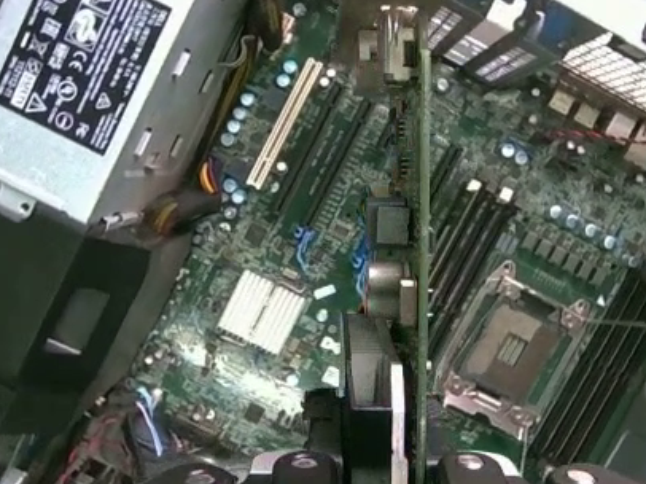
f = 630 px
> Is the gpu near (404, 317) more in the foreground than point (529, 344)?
Yes.
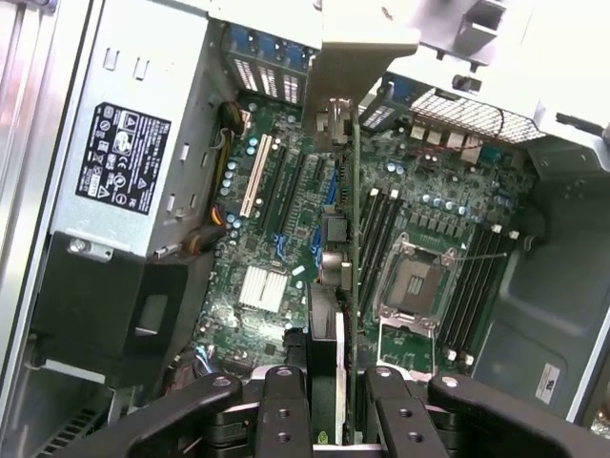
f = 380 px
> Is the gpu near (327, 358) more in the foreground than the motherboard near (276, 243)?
Yes.
